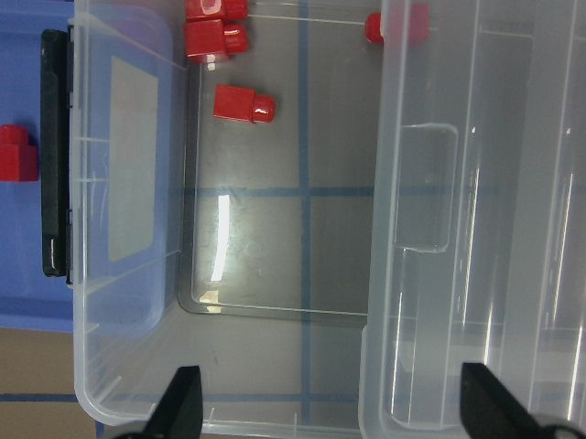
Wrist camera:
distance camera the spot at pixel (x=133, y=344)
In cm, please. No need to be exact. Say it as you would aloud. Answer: thirty-seven centimetres
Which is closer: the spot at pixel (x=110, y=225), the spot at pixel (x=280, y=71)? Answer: the spot at pixel (x=110, y=225)
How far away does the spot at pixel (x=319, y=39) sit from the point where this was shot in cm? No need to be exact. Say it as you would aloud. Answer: forty-two centimetres
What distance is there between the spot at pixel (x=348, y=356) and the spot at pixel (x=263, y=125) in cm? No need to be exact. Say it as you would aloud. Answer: twenty-six centimetres
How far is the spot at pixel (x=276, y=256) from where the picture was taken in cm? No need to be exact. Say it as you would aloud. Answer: forty-five centimetres
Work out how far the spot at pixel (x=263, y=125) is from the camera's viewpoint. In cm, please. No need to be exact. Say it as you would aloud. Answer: forty-four centimetres
